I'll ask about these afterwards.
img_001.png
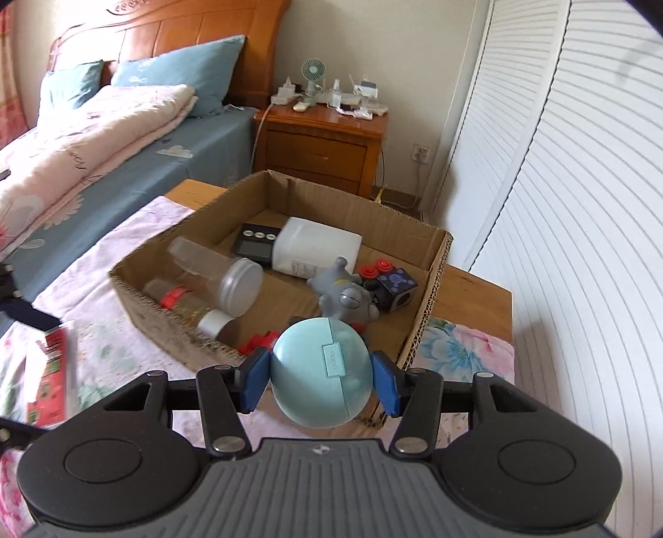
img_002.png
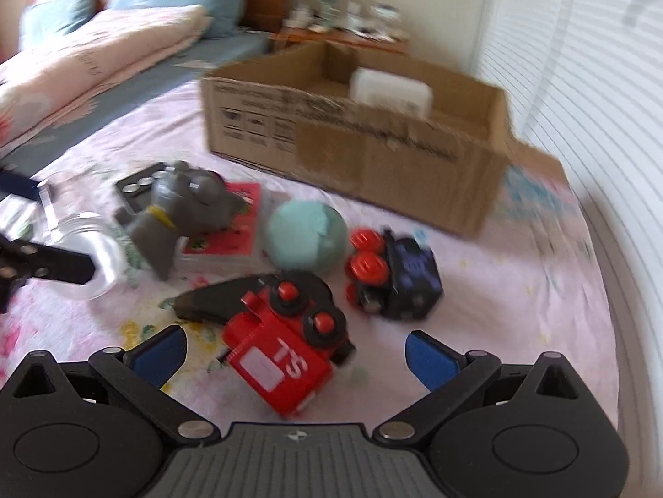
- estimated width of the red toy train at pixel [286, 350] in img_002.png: 4.9 cm
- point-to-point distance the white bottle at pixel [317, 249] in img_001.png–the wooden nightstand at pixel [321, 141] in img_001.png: 85.8 cm
